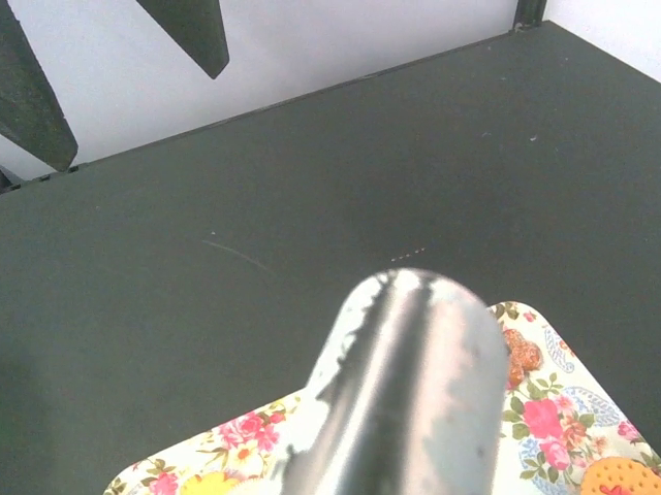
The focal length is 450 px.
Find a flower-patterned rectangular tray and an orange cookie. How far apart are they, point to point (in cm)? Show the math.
Flower-patterned rectangular tray: at (565, 427), depth ≈ 27.2 cm
Orange cookie: at (617, 474), depth ≈ 24.1 cm
Difference in the image plane ≈ 2.0 cm
Depth difference = 27.2 - 24.1 = 3.1 cm
Distance = sqrt(difference in the image plane^2 + depth difference^2) = sqrt(2.0^2 + 3.1^2) = 3.7 cm
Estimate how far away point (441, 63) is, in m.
0.559
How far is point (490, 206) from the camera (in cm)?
39.6
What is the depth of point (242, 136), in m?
0.483
